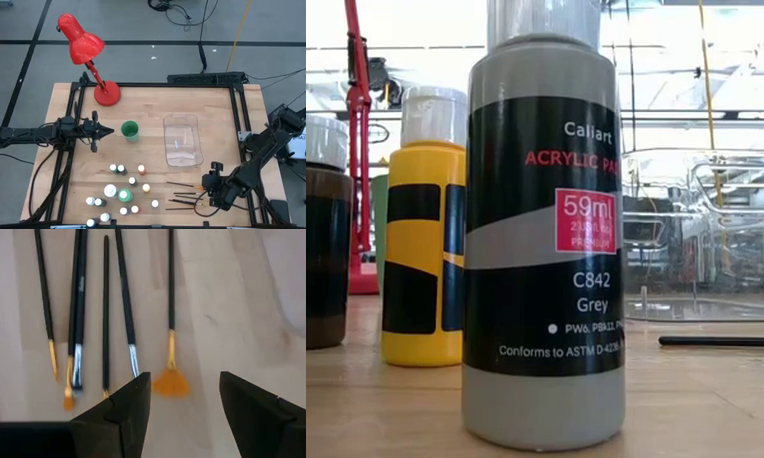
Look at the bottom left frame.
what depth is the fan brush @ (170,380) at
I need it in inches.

6.5 in

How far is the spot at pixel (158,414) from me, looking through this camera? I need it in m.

0.163 m

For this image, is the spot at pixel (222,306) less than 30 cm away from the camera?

yes

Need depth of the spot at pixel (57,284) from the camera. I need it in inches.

7.1 in

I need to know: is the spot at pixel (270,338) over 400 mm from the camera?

no

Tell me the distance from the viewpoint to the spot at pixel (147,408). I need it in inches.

3.6 in

